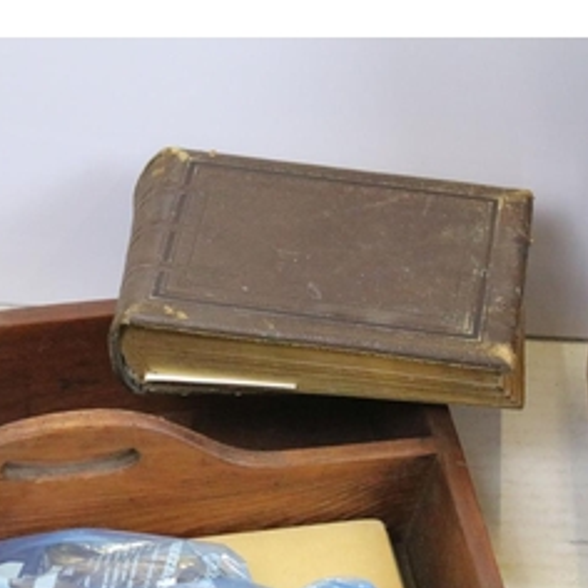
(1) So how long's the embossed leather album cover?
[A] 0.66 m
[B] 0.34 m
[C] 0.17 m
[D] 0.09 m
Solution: C
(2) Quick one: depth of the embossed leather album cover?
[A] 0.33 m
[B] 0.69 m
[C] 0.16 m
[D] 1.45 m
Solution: D
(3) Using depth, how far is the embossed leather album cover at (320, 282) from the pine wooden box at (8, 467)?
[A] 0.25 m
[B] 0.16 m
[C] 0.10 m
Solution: B
